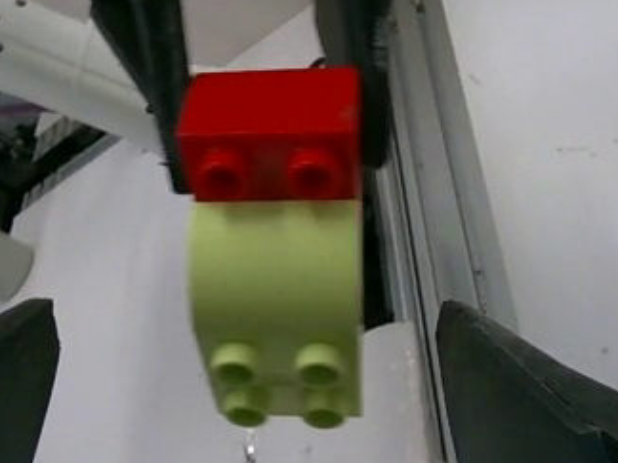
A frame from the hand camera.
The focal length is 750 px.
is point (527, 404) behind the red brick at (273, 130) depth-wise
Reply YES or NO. NO
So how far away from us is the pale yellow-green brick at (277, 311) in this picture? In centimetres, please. 14.0cm
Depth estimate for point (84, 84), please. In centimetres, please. 46.8cm
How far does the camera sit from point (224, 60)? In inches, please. 33.0in
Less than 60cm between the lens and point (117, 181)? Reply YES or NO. NO
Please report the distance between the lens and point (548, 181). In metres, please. 0.496m
